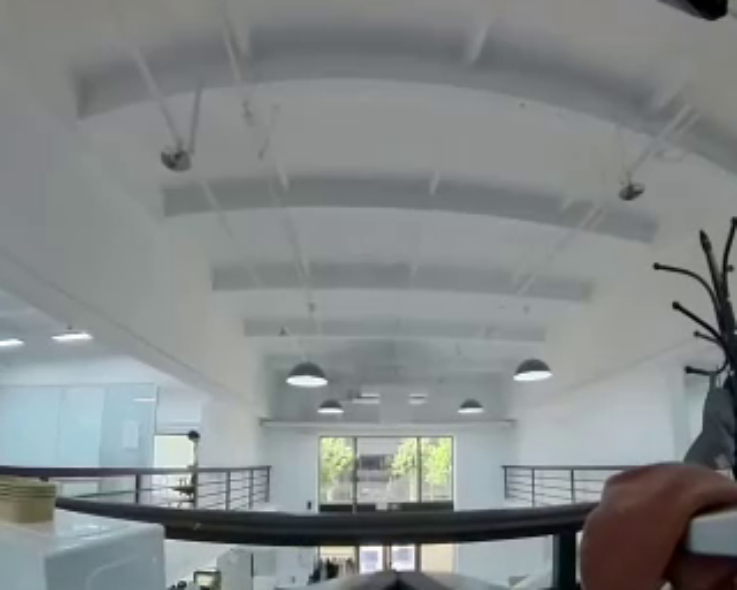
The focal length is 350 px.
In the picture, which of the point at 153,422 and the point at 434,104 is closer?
the point at 434,104

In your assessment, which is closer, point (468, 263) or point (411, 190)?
point (411, 190)

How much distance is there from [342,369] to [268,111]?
15.432 ft

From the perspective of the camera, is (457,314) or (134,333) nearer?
(134,333)

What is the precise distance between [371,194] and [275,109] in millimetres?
1291

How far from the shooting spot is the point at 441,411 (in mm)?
6431

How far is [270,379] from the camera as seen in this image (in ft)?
22.13

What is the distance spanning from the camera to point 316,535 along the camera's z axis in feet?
2.27

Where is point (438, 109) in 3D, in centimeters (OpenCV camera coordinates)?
(56.6, -161.1, 294.6)

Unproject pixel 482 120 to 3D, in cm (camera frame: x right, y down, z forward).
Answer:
(96.1, -157.5, 299.7)

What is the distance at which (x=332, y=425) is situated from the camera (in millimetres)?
6413

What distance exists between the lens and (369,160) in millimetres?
3552

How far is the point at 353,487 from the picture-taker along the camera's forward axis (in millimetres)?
5573

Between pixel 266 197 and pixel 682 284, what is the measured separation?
5352 millimetres

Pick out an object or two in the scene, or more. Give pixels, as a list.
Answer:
- white box (40, 586)

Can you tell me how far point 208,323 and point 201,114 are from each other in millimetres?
3076

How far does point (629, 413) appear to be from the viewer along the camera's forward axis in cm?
412.8

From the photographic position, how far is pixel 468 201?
3805 mm
